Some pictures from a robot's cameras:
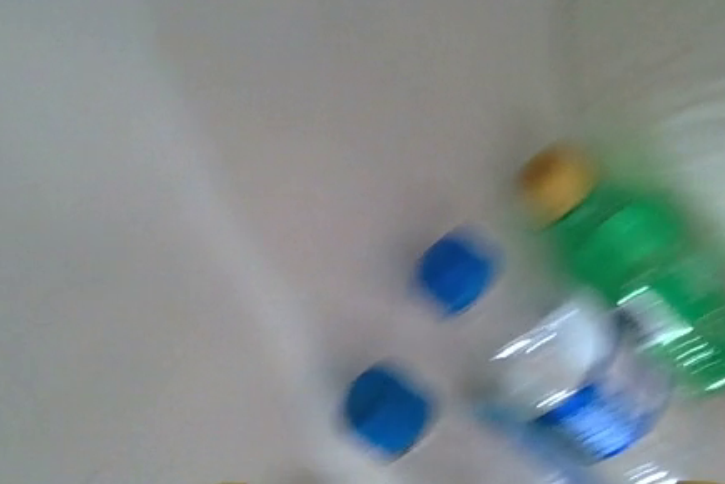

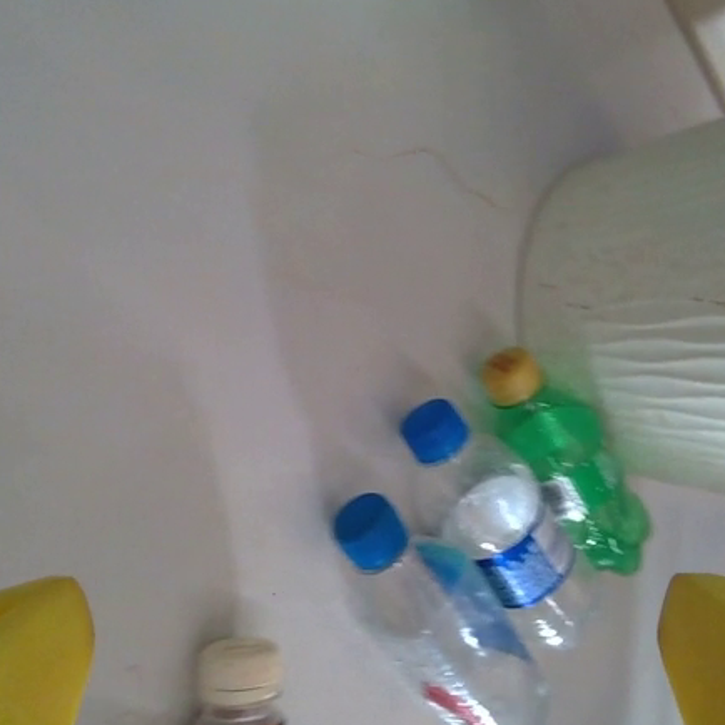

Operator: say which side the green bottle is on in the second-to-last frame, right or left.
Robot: right
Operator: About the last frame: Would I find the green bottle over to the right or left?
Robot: right
